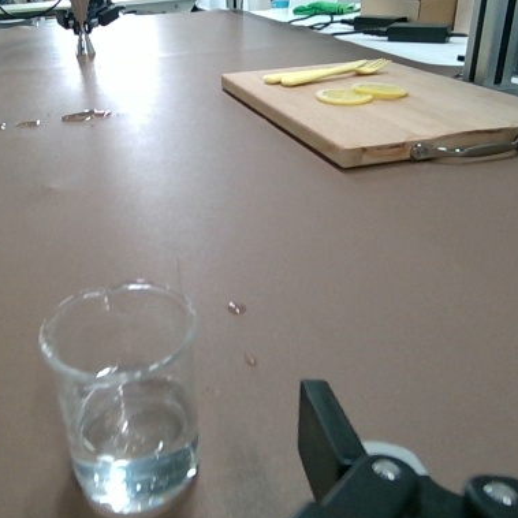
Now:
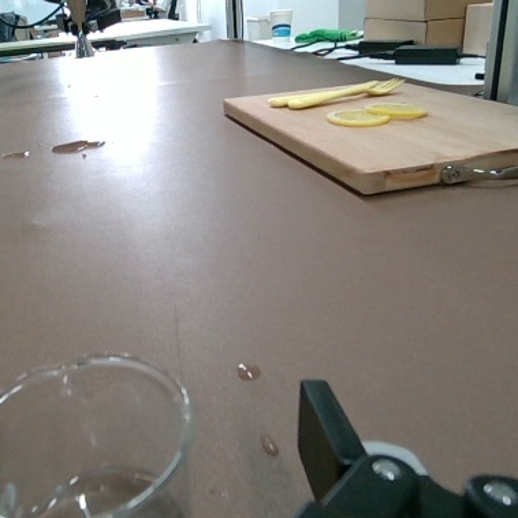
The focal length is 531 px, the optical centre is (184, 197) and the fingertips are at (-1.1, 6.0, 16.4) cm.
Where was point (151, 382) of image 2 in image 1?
[170, 301]
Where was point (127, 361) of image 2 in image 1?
[151, 287]
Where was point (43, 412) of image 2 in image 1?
[91, 325]
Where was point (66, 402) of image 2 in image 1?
[107, 316]
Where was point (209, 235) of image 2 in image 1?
[207, 200]
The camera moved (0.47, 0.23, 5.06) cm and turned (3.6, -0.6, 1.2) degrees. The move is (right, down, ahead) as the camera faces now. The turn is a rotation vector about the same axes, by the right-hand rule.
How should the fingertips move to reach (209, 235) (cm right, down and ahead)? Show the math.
Same point in image 1: (207, 200)
Lens distortion: small
With the camera's turn undone = (207, 200) rotated by (-3.6, 0.6, -1.2) degrees = (213, 233)
Shift in x = 213 − 209 = 4 px, too small to triangulate
Depth by eye ≈ 33.4 cm
Right of the camera = (x − centre x) × depth / focal length = (209 − 184) × 33.4 / 531 = 1.6 cm
Down from the camera = (y − centre y) × depth / focal length = (235 − 197) × 33.4 / 531 = 2.4 cm
Offset = (right, down, depth) − fingertips = (1.6, 2.4, 33.4) − (-1.1, 6.0, 16.4) = (2.7, -3.6, 17.0) cm
Between the fingers? no
